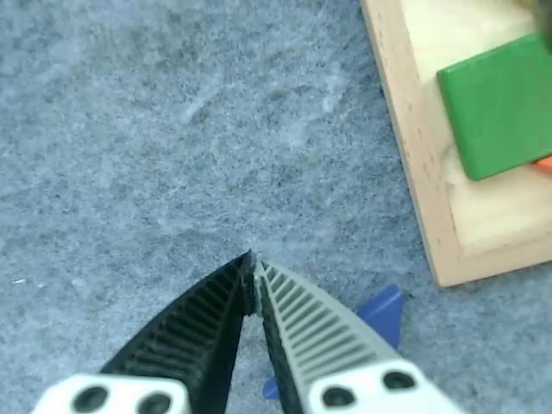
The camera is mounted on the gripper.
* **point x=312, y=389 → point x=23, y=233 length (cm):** 12.7
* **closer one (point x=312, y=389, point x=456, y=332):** point x=312, y=389
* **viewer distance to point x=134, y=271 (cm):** 14.6
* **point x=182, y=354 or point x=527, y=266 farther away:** point x=527, y=266
